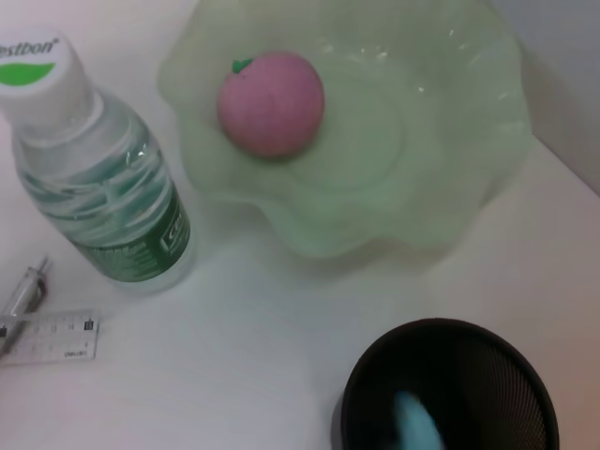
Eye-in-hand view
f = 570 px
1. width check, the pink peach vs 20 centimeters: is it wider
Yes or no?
No.
